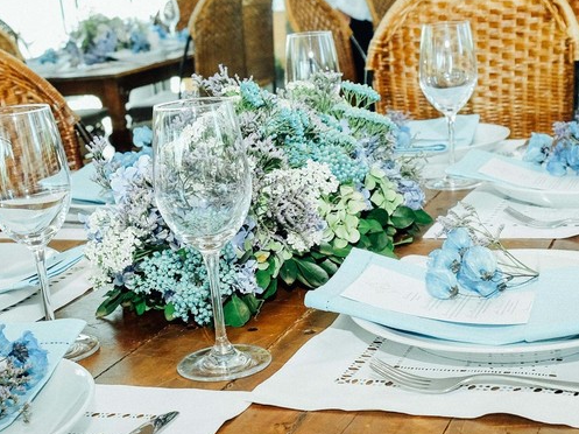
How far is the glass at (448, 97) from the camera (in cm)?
145.8
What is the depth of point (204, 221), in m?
0.77
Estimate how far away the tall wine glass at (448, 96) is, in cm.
145.8
